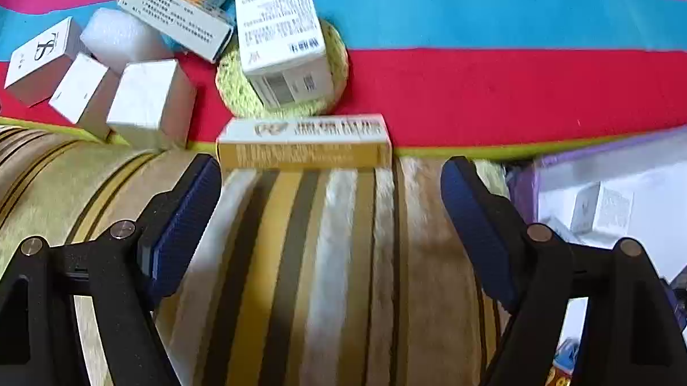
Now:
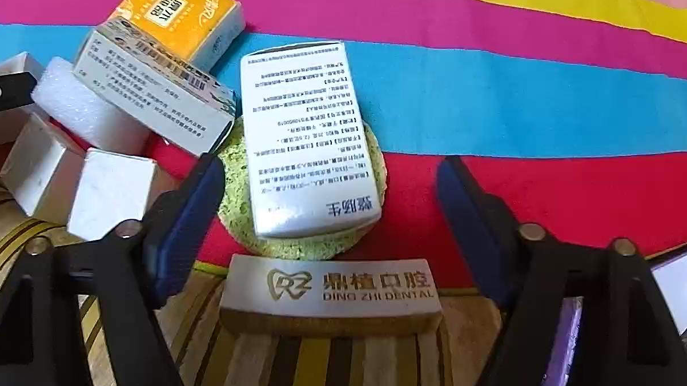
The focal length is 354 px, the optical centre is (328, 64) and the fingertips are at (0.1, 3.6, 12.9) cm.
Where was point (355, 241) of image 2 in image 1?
[324, 105]
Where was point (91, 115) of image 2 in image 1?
[129, 36]
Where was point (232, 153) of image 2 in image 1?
[233, 55]
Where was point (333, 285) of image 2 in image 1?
[304, 127]
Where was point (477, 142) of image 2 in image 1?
[426, 39]
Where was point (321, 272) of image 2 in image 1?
[295, 121]
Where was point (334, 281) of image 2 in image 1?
[304, 125]
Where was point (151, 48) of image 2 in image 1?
out of view
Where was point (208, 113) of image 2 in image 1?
[215, 23]
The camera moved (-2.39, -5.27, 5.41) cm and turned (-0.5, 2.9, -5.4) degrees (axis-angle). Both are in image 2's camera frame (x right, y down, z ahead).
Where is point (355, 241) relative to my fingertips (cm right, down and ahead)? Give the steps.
In image 1: (324, 105)
Lens distortion: too large to triangulate
Estimated depth ≈ 13.0 cm
Right of the camera ≈ 1.1 cm
Down from the camera ≈ 7.1 cm
Offset = (right, down, depth) − fingertips = (1.1, 7.1, 13.0) − (0.1, 3.6, 12.9) = (1.0, 3.5, 0.1) cm
Between the fingers? no
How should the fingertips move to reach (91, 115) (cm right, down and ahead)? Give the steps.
In image 1: (129, 36)
Lens distortion: too large to triangulate
Estimated depth ≈ 13.1 cm
Right of the camera ≈ -10.6 cm
Down from the camera ≈ 2.2 cm
Offset = (right, down, depth) − fingertips = (-10.6, 2.2, 13.1) − (0.1, 3.6, 12.9) = (-10.7, -1.4, 0.2) cm
Between the fingers? no
